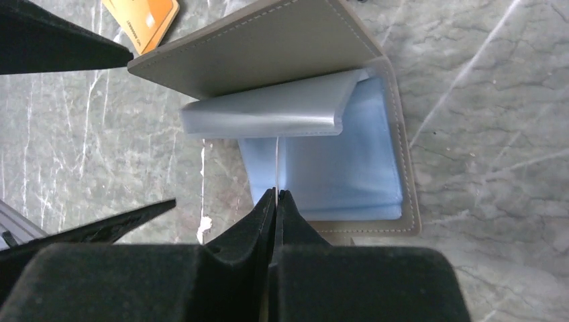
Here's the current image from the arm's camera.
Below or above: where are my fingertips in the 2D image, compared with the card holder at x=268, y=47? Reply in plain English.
The fingertips appear below the card holder at x=268, y=47 in the 2D image.
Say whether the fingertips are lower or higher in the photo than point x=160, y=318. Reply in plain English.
In the photo, the fingertips appear higher than point x=160, y=318.
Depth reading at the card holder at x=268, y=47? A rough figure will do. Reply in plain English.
Maybe 0.11m.
